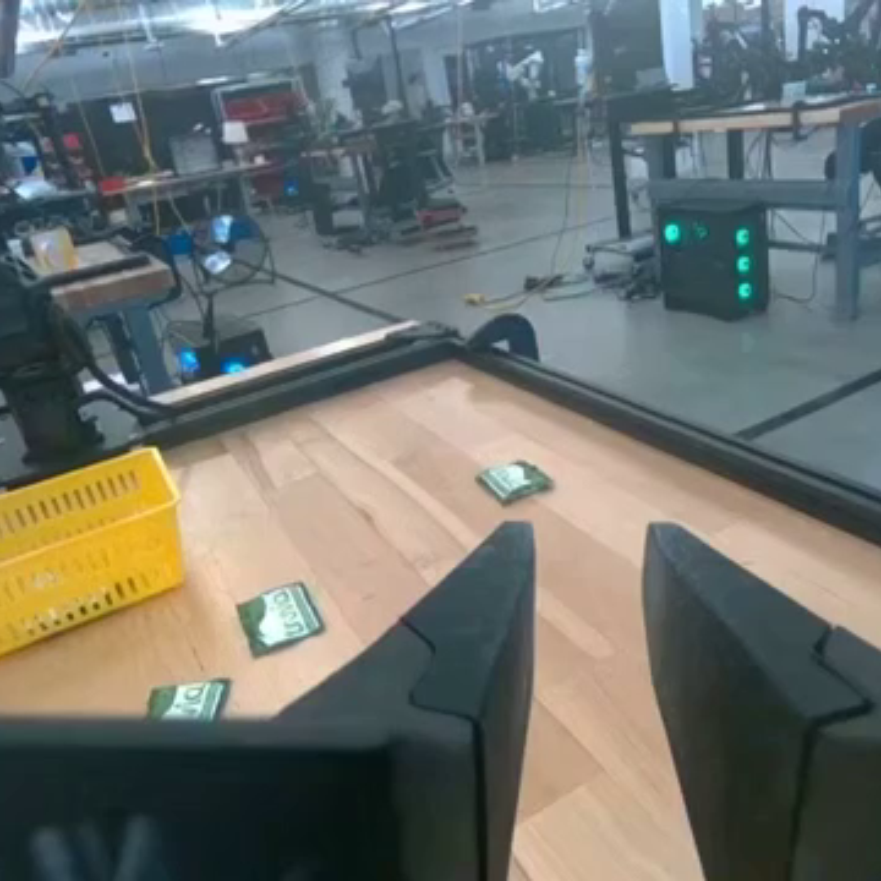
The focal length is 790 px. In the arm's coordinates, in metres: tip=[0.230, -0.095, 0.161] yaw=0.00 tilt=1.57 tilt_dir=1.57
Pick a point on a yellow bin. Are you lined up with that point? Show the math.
Yellow bin: pixel (50, 554)
Where the gripper would land, going straight down: below the image
Gap right in the image: about -0.283 m
Gap up in the image: about 0.276 m
Image right, in the arm's axes = (cos(yaw), sin(yaw)) = (cos(0.00), sin(0.00)) = (1.000, 0.000)
Image up, in the arm's axes = (-sin(yaw), cos(yaw)) = (0.000, 1.000)
Move = gap right * image right + gap up * image up = -0.283 * (1.000, 0.000) + 0.276 * (0.000, 1.000) = (-0.283, 0.276) m
Goal = tip + move = (0.230, -0.095) + (-0.283, 0.276) = (-0.053, 0.181) m
Distance to move = sqrt((-0.283)^2 + 0.276^2) = 0.395 m
Lined up (within 0.02 m)? 0.395 >= 0.02, so no
